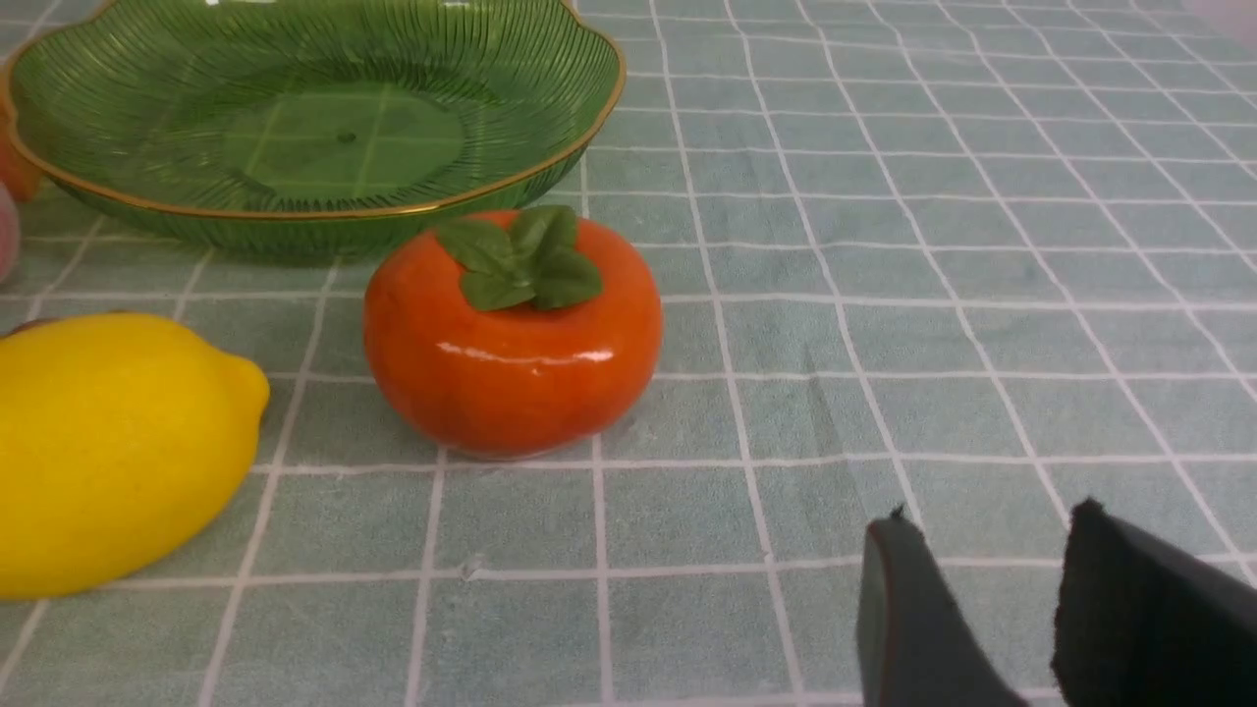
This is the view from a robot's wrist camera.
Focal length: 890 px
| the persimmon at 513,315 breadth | 9 cm. |
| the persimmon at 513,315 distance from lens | 25 cm. |
